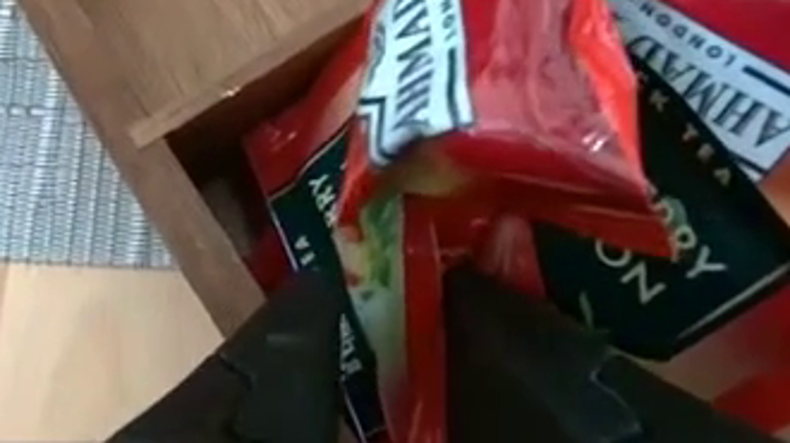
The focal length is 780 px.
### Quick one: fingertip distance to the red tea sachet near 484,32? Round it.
around 4 centimetres

